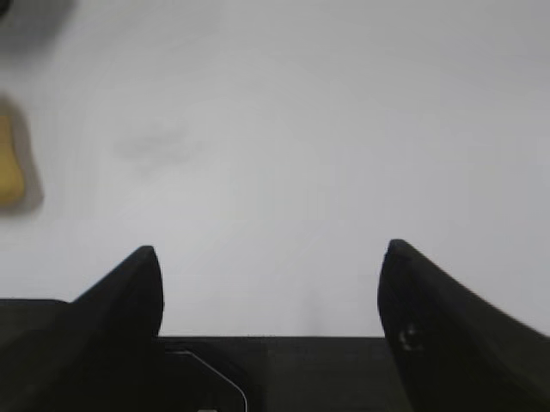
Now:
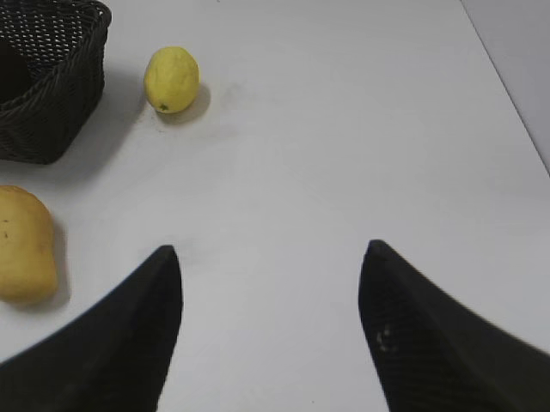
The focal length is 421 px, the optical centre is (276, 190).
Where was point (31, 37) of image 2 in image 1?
out of view
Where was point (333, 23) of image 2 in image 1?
out of view
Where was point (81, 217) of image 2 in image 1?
[40, 100]
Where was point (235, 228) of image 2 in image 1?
[225, 117]
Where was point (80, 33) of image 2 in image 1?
out of view
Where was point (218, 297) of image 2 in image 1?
[209, 199]
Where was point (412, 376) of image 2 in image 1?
on the gripper
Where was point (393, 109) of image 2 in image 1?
out of view
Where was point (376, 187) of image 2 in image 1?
[397, 63]
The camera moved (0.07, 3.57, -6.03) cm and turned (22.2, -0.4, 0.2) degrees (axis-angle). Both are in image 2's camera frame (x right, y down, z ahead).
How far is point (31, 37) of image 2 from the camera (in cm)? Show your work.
Same point in image 1: out of view, so can't triangulate
Depth by eye ≈ 47.1 cm
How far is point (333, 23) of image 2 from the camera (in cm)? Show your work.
Same point in image 1: out of view, so can't triangulate
Depth by eye ≈ 57.4 cm
